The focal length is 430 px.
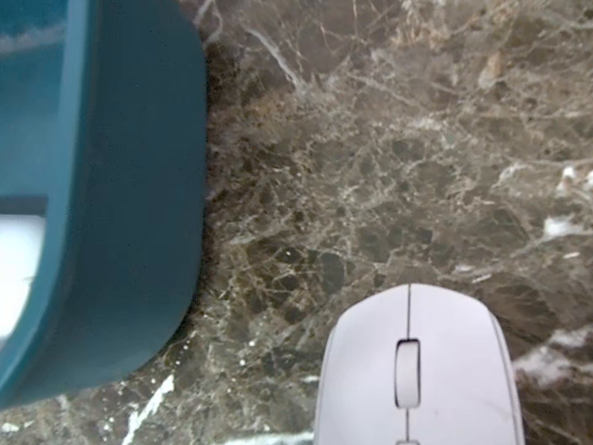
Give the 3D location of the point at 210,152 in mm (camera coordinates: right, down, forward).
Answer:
(-31, -25, 183)

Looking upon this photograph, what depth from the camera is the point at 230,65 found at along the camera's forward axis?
187 millimetres

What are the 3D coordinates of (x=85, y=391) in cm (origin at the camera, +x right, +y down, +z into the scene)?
(-7.7, 6.1, 18.8)

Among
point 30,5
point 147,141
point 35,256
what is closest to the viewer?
point 147,141

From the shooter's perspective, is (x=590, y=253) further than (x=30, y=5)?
No

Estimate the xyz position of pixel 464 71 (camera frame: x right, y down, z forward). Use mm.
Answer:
(59, -50, 143)

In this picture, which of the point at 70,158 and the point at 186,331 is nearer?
the point at 70,158

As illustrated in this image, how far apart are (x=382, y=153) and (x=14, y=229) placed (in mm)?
129

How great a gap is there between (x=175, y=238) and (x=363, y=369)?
0.074m

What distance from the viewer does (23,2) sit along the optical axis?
21.5cm

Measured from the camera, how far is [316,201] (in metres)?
0.159

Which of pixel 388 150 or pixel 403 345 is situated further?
pixel 388 150

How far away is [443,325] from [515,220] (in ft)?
0.140

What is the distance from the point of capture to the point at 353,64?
0.533 feet

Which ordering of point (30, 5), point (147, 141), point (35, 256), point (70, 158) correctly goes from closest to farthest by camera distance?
point (70, 158) < point (147, 141) < point (35, 256) < point (30, 5)

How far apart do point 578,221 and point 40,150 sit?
0.219 m

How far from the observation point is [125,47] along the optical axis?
0.136 metres

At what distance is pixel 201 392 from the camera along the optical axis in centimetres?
16.5

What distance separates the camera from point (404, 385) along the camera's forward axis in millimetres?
110

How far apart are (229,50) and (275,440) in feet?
0.462

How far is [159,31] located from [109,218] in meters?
0.062

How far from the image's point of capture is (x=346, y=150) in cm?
15.7

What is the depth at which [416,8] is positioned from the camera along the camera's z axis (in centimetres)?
15.5
